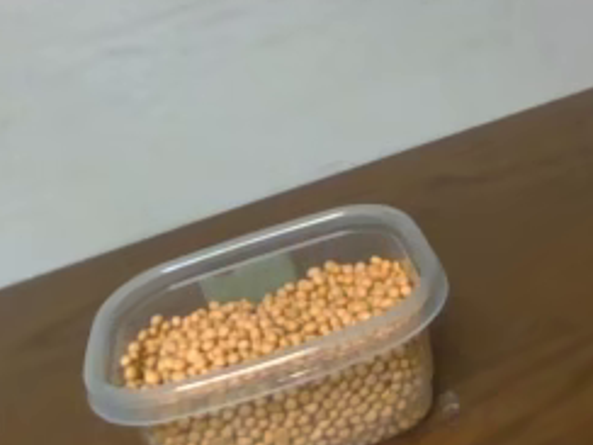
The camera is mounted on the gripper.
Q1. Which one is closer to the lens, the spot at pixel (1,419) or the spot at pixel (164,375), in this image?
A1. The spot at pixel (164,375).

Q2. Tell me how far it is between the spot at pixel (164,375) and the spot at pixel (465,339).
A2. 0.153 meters.

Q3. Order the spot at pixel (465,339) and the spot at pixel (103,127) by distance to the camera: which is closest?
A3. The spot at pixel (465,339).

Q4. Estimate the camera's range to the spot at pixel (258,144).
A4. 0.620 meters.

